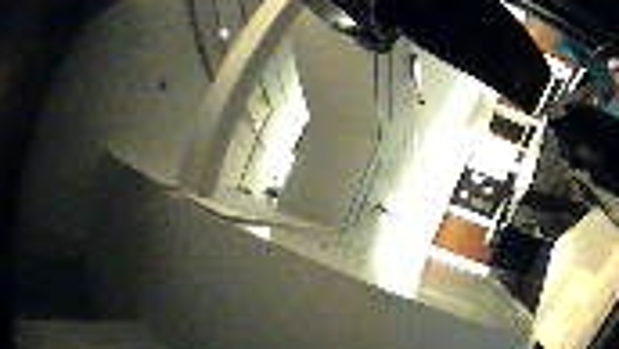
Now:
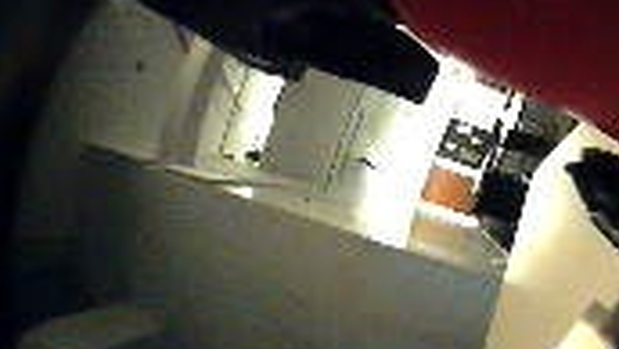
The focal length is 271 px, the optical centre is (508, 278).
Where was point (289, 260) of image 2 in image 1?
[305, 305]
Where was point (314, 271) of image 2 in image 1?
[330, 318]
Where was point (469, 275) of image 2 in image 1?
[485, 328]
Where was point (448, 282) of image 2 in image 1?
[462, 335]
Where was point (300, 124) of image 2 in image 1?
[319, 168]
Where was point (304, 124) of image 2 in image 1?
[322, 168]
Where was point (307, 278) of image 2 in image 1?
[322, 324]
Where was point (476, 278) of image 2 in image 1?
[491, 332]
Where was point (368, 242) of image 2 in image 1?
[385, 293]
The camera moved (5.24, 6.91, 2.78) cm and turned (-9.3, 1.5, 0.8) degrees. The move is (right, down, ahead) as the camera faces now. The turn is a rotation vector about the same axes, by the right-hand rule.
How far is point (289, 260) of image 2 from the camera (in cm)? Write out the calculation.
Same point in image 1: (305, 305)
Lens distortion: too large to triangulate
Estimated depth: about 149.0 cm
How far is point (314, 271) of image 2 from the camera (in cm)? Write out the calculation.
Same point in image 1: (330, 318)
Lens distortion: too large to triangulate
Estimated depth: about 155.1 cm
